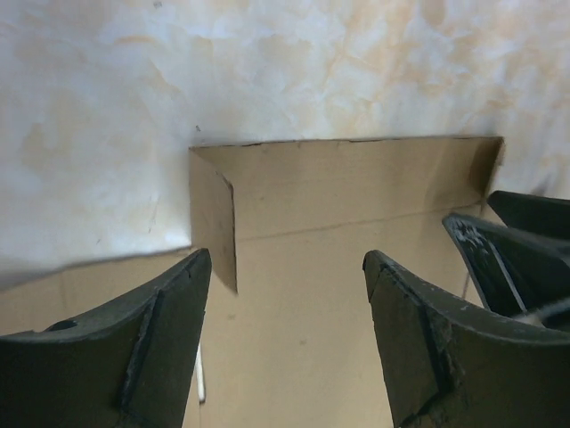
Question: Does the spot at pixel (408, 167) or the spot at pixel (177, 313) sit farther from the camera?
Answer: the spot at pixel (408, 167)

Question: Which is at less depth: the spot at pixel (469, 341) or the spot at pixel (294, 117)?
Answer: the spot at pixel (469, 341)

Question: What is the direct line distance between the spot at pixel (177, 313) and the spot at pixel (469, 341)? (Unit: millimeters)
Answer: 81 mm

Question: depth from camera for the spot at pixel (388, 51)
(Unit: millimeters)
Answer: 219 mm

